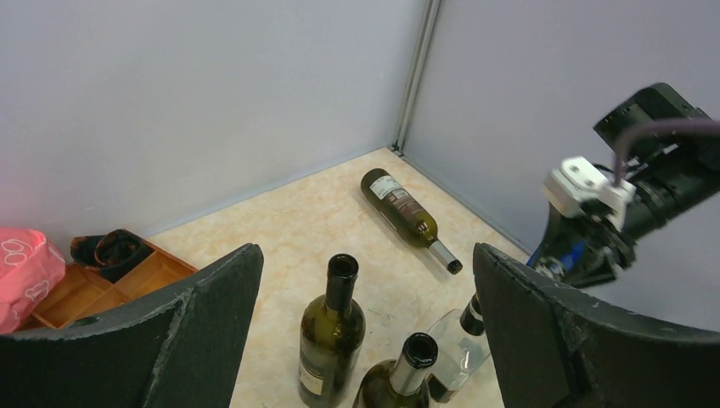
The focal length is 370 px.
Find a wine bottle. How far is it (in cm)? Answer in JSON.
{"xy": [408, 217], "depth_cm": 74.7}
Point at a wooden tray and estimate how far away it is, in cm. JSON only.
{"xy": [83, 295], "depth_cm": 58.3}
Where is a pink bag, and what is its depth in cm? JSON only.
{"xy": [30, 259], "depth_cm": 49.6}
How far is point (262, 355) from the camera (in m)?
0.562
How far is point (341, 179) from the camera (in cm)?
90.5
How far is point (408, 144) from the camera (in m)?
1.074
